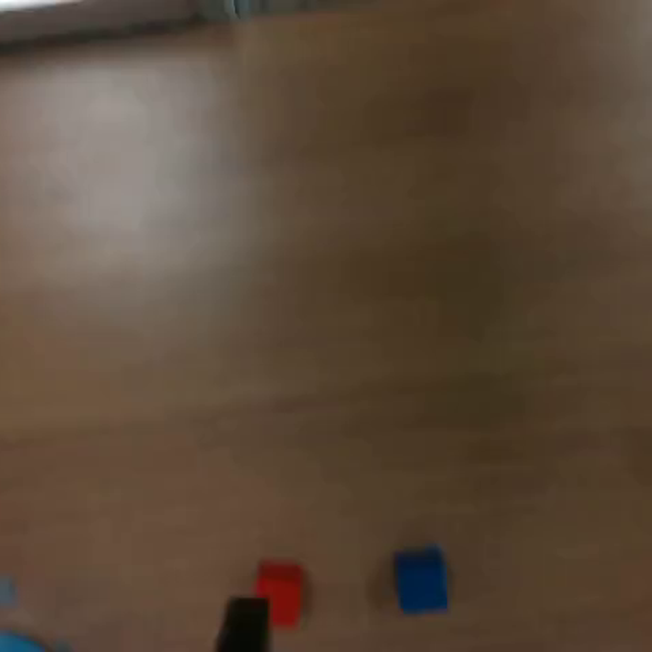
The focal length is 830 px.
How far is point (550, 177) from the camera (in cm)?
45.5
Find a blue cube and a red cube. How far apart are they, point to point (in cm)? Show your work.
Blue cube: pixel (420, 579), depth ≈ 44.5 cm
Red cube: pixel (280, 592), depth ≈ 44.5 cm
Difference across the image ≈ 7.5 cm
Depth difference = 44.5 - 44.5 = 0.0 cm
Distance = √(difference across the image² + depth difference²) = √(7.5² + 0.0²) = 7.5 cm
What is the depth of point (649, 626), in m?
0.48
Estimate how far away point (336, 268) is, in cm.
45.6
